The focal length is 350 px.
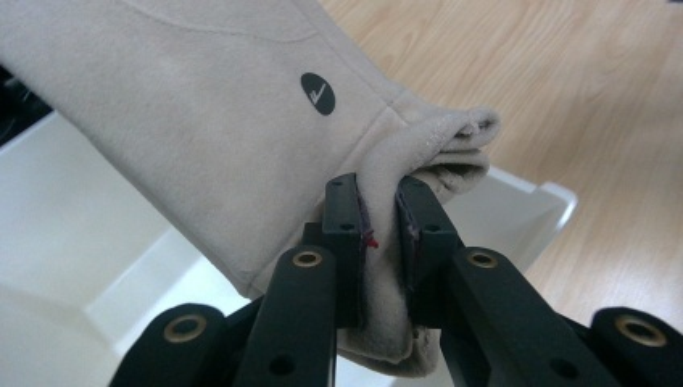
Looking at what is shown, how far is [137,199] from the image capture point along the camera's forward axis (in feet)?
0.978

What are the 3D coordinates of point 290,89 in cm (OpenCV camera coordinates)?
(-2.1, -4.2, 14.2)

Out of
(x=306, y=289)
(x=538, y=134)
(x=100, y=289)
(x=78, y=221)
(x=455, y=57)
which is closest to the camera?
(x=306, y=289)

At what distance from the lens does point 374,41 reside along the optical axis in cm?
46.0

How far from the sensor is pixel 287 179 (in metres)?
0.119

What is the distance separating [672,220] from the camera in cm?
27.8

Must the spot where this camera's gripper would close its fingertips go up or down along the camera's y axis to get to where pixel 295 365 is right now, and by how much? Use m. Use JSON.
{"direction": "down", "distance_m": 0.016}

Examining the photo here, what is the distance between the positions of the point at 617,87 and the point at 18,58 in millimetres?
466

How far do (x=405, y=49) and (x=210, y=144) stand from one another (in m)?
0.389

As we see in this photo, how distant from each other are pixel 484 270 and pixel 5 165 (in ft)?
0.921

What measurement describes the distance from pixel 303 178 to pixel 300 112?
0.031 m

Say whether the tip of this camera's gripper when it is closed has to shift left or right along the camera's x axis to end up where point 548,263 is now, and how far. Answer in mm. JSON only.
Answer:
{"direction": "right", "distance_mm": 152}

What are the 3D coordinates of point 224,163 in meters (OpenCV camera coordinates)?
(-0.038, -0.010, 0.114)

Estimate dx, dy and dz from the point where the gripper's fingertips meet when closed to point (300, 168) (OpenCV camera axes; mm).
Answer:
(-24, -16, 10)

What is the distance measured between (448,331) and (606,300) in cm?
24.6

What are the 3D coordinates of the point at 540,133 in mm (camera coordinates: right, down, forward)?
(196, -60, 343)

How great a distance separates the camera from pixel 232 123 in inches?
4.74

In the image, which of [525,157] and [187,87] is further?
[525,157]

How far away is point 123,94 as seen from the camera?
0.343 ft

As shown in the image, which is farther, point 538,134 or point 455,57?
point 455,57

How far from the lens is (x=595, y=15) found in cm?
42.6

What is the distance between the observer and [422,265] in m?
0.078

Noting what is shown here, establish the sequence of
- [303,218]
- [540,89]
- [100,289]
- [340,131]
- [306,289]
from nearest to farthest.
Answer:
[306,289] < [303,218] < [340,131] < [100,289] < [540,89]

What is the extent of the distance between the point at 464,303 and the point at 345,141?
0.281ft

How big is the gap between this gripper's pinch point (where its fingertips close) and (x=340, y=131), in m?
0.043

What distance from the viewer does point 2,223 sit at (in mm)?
228

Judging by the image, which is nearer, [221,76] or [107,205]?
[221,76]
